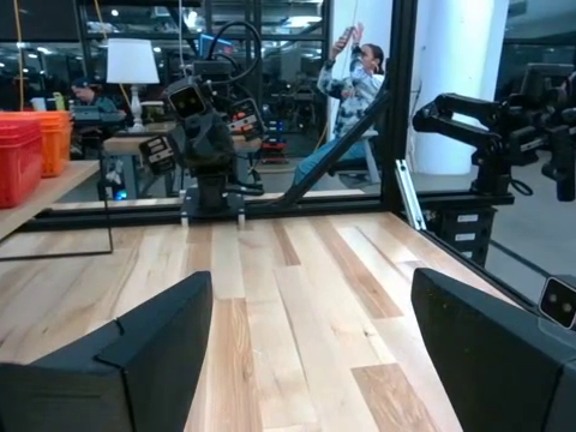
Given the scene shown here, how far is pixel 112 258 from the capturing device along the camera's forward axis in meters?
0.61

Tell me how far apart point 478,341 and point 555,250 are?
3668 mm

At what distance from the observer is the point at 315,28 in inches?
162.52

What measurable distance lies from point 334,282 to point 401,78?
45.4 cm

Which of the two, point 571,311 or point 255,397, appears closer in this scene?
point 255,397

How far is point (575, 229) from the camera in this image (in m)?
3.45

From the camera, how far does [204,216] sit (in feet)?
2.49

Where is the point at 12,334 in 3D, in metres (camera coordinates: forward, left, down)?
(0.415, 0.305, 0.131)

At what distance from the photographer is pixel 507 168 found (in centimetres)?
86.5

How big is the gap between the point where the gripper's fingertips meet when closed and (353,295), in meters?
0.41

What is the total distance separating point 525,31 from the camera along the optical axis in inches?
185.38

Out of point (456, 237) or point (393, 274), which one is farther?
point (456, 237)

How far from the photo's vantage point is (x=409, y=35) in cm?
74.5

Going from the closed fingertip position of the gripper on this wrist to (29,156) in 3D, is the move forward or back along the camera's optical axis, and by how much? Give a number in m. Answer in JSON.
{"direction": "forward", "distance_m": 0.273}

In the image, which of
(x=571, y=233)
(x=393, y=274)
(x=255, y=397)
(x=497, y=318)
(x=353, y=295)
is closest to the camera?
(x=497, y=318)

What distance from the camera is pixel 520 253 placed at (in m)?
3.05

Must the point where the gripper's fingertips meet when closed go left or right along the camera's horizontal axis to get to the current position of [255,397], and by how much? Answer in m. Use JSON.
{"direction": "left", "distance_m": 0.036}

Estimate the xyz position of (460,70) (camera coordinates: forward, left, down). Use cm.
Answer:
(453.5, -198.1, -168.1)

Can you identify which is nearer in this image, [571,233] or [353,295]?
[353,295]

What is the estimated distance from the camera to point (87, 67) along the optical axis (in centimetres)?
344.8

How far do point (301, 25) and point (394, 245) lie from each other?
157.83 inches

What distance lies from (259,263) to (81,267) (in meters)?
0.27

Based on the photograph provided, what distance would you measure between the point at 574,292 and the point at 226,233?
0.52 metres

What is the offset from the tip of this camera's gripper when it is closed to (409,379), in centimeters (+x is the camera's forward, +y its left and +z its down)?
(24.6, -10.4, 13.0)

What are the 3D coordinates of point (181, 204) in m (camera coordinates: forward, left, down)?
(0.844, 0.233, -0.025)

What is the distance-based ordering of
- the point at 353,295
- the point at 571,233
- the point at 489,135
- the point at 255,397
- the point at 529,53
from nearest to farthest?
the point at 255,397
the point at 353,295
the point at 489,135
the point at 571,233
the point at 529,53

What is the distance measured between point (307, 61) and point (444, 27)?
174.0cm
